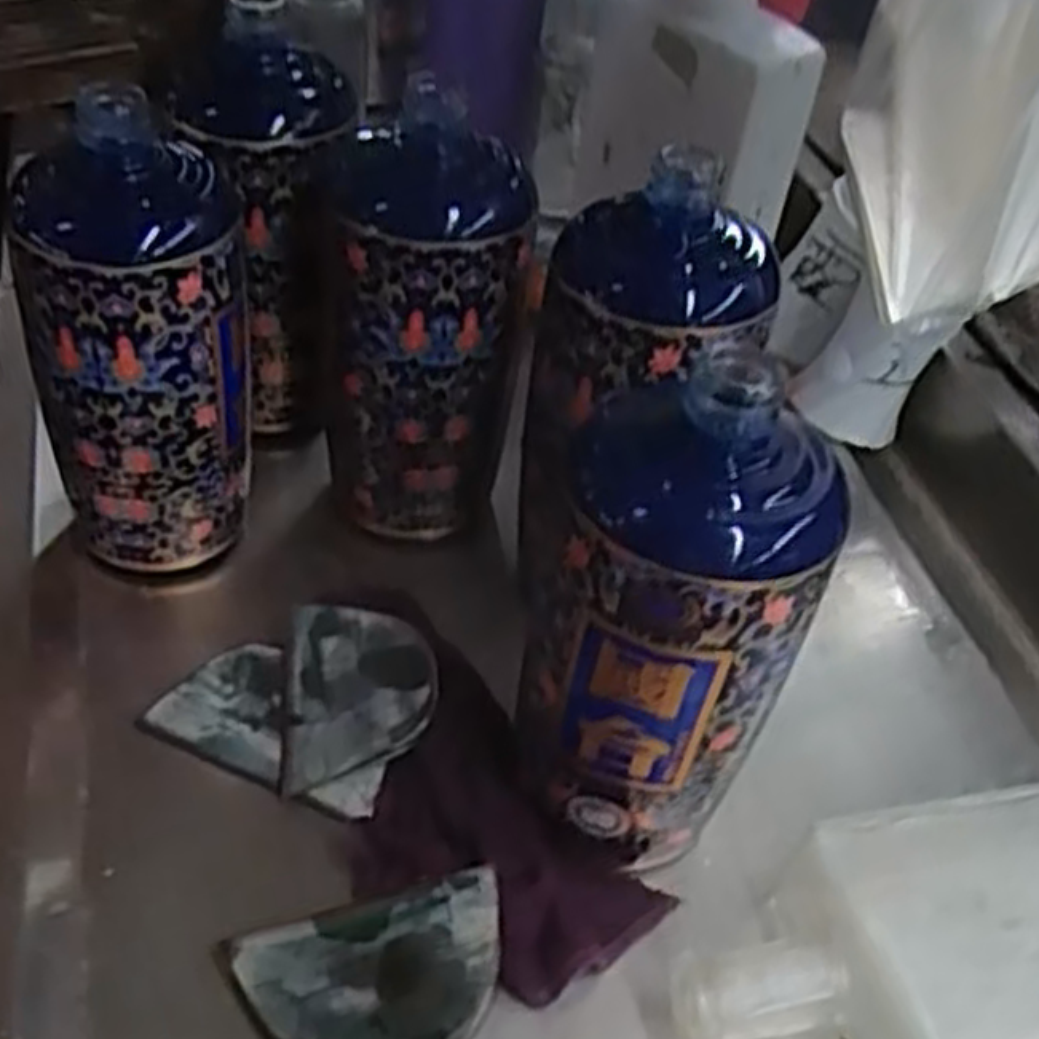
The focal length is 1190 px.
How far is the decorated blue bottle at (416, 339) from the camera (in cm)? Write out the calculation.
Endpoints: (428, 79), (375, 538)
Physical size ≈ 19.2 cm
Size in the image = √((428 − 375)² + (538 − 79)²) = 462 px
Depth = focal length × physical size / size in the image = 1190 × 19.2 / 462 = 49.5 cm
